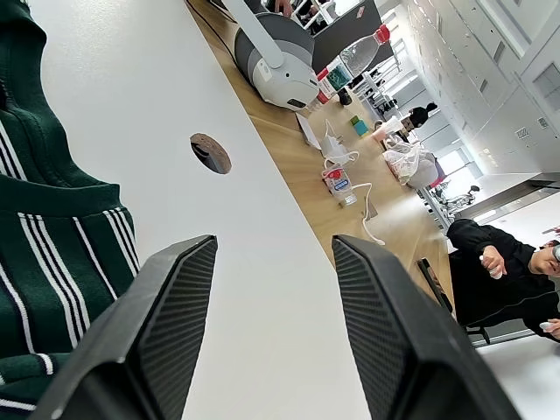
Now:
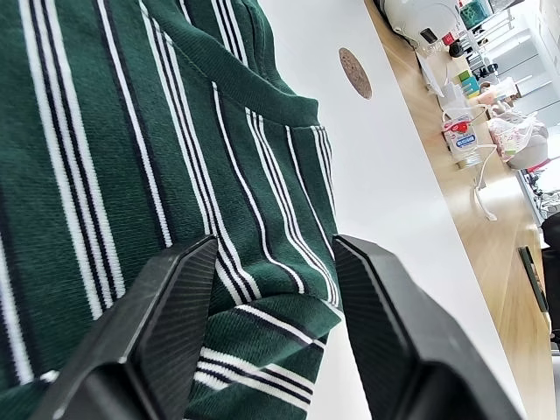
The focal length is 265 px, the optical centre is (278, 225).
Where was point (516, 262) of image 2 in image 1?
[415, 273]
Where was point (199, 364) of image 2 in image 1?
out of view
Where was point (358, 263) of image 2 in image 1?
on the gripper
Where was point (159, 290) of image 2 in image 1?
on the gripper
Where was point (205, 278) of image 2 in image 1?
on the gripper
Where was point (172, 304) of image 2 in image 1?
on the gripper
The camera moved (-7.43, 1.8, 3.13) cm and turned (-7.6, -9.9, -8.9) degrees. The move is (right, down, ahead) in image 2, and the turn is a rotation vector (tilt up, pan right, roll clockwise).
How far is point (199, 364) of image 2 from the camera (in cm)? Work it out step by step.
Match in image 1: out of view, so can't triangulate
Depth ≈ 7.9 cm
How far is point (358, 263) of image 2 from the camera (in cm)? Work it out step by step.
Match in image 1: it moves with the camera, so can't triangulate
Depth ≈ 7.3 cm
